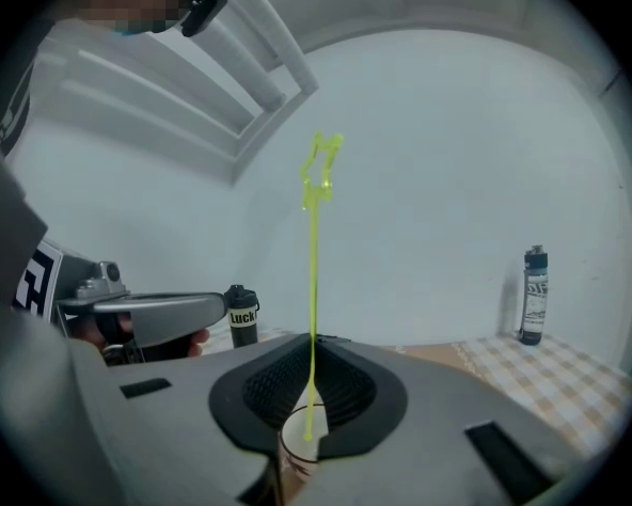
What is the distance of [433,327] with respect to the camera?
15.69 inches

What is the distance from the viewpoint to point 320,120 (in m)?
0.582

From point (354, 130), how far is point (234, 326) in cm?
77.1

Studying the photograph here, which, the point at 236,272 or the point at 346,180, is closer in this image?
the point at 346,180

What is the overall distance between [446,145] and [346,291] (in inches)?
23.75

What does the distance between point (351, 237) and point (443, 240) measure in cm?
28.2

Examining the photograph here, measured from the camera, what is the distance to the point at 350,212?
1.703 feet

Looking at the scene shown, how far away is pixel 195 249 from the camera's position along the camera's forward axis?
598mm

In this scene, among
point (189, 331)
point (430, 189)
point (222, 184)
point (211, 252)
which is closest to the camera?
point (189, 331)

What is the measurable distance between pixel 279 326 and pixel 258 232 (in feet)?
1.328

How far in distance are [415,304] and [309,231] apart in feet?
1.395

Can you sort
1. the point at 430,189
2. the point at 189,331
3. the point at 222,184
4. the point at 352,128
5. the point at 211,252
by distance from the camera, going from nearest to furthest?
the point at 189,331
the point at 430,189
the point at 352,128
the point at 211,252
the point at 222,184

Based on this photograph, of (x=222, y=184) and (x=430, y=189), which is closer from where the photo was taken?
(x=430, y=189)

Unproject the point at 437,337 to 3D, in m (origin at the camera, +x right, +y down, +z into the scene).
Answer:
(0.368, 0.256, 0.390)

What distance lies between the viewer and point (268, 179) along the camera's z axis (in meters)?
0.668

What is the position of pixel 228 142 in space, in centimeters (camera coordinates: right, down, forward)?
(-49.8, -64.1, 75.6)

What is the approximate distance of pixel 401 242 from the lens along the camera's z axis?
45.3 centimetres

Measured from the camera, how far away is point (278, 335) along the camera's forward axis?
54.1 cm

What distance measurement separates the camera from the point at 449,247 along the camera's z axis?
15.58 inches

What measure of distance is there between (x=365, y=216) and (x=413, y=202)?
0.513ft

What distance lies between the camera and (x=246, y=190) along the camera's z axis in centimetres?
72.3

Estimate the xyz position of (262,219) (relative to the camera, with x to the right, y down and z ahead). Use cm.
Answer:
(-23.3, -14.6, 66.9)

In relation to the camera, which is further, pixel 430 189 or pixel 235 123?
pixel 235 123
